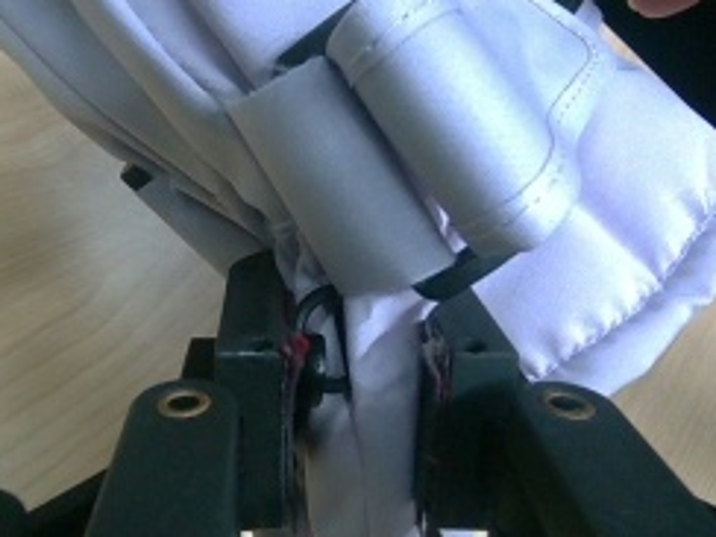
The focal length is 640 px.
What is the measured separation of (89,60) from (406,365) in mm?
63

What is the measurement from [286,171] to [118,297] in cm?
15.4

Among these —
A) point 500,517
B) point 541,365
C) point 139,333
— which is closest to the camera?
point 500,517

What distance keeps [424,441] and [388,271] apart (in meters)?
0.024

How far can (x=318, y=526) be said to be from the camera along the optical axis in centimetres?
9.3

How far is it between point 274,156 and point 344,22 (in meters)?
0.018

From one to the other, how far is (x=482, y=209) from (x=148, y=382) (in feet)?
0.524

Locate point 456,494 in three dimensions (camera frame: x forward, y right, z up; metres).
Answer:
(0.085, 0.013, -0.030)

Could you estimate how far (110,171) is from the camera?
23.4cm

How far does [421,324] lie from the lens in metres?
0.091

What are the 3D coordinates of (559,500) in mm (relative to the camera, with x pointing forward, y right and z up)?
(63, 19, -22)

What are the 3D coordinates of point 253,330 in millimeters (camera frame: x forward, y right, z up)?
(82, -14, -8)

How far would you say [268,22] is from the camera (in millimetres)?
77

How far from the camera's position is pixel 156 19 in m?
0.079

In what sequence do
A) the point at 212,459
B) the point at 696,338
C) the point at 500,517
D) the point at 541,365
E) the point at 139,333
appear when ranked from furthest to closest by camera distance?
1. the point at 696,338
2. the point at 139,333
3. the point at 541,365
4. the point at 500,517
5. the point at 212,459

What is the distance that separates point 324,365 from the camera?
0.090 m

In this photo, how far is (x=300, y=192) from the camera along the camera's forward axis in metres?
0.082

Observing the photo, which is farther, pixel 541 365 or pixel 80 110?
pixel 541 365

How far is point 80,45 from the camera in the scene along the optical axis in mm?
88

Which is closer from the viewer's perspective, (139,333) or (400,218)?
(400,218)

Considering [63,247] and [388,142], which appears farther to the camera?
[63,247]

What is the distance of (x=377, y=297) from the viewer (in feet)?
0.289

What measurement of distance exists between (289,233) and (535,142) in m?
0.035
